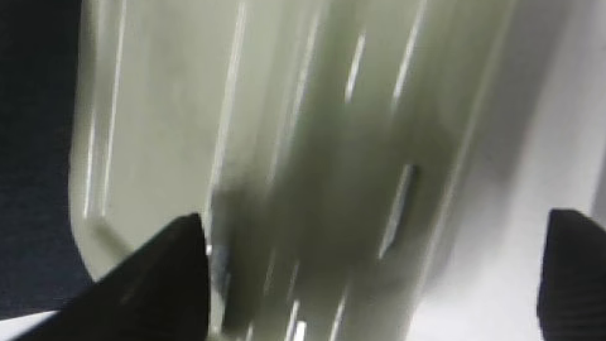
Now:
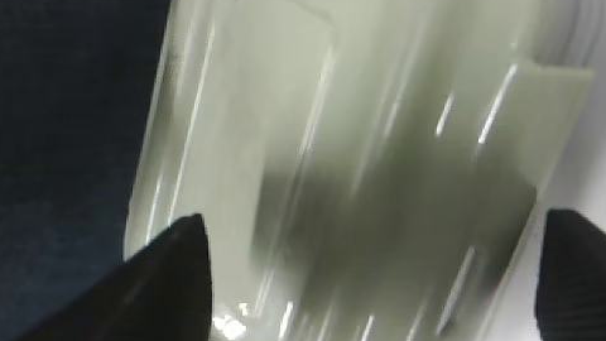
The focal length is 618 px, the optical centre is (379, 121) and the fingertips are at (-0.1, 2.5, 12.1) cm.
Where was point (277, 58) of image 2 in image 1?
out of view
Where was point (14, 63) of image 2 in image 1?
out of view
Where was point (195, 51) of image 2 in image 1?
out of view
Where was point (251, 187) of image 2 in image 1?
[182, 128]
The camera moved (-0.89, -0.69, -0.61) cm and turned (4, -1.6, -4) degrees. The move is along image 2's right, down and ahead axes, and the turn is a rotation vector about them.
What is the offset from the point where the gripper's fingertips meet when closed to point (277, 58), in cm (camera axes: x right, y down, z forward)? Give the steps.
Match in image 1: out of view, so can't triangulate
Depth ≈ 12.4 cm
Right of the camera = (x - centre x) · depth / focal length = (277 - 379) · 12.4 / 618 = -2.0 cm
Down from the camera = (y - centre y) · depth / focal length = (58 - 121) · 12.4 / 618 = -1.3 cm
From the fingertips = (right, down, depth) - fingertips = (-2.0, -1.3, 12.4) - (-0.1, 2.5, 12.1) = (-1.9, -3.8, 0.3) cm
Between the fingers? no
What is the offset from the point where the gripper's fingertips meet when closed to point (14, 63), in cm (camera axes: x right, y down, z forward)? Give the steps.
Match in image 1: out of view, so can't triangulate
Depth ≈ 16.8 cm
Right of the camera = (x - centre x) · depth / focal length = (14 - 379) · 16.8 / 618 = -9.9 cm
Down from the camera = (y - centre y) · depth / focal length = (63 - 121) · 16.8 / 618 = -1.6 cm
From the fingertips = (right, down, depth) - fingertips = (-9.9, -1.6, 16.8) - (-0.1, 2.5, 12.1) = (-9.8, -4.1, 4.7) cm
Between the fingers? no
